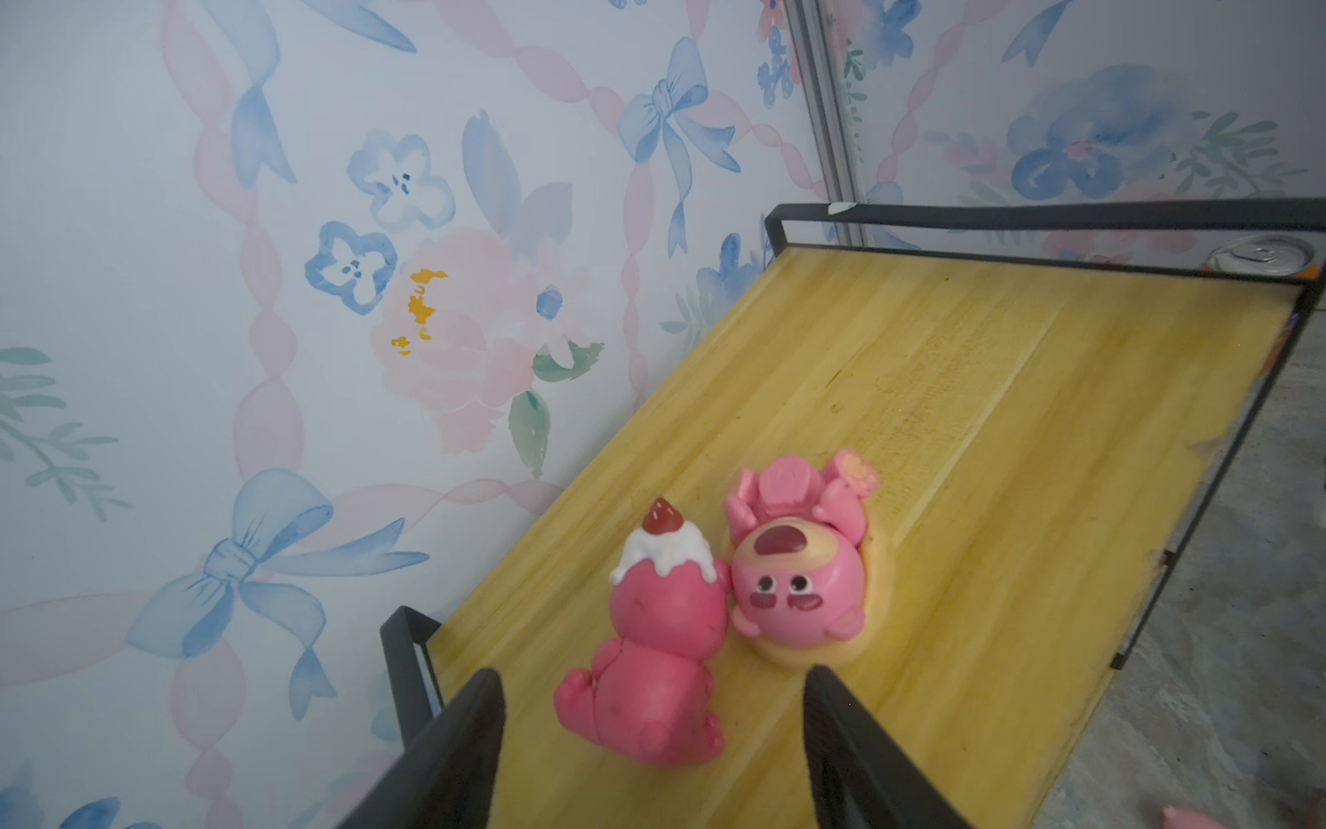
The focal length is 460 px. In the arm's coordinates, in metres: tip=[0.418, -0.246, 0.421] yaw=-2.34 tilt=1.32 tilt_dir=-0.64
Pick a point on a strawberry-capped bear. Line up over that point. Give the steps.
Strawberry-capped bear: at (632, 703)
Going straight down, the gripper lands at: (754, 768)
Gap right in the image ≈ -0.018 m
Gap up in the image ≈ 0.007 m
Image right, in the arm's axes = (cos(yaw), sin(yaw)) = (cos(-2.34), sin(-2.34)) = (-0.696, -0.718)
Image up, in the arm's axes = (-sin(yaw), cos(yaw)) = (0.718, -0.696)
Move = gap right * image right + gap up * image up = -0.018 * (-0.696, -0.718) + 0.007 * (0.718, -0.696) = (0.018, 0.008) m
Goal = tip + move = (0.418, -0.246) + (0.018, 0.008) = (0.436, -0.238) m
Distance to move = sqrt(0.018^2 + 0.008^2) = 0.01970 m
Lined up before moving (within 0.02 m)? 0.01970 < 0.02, so yes
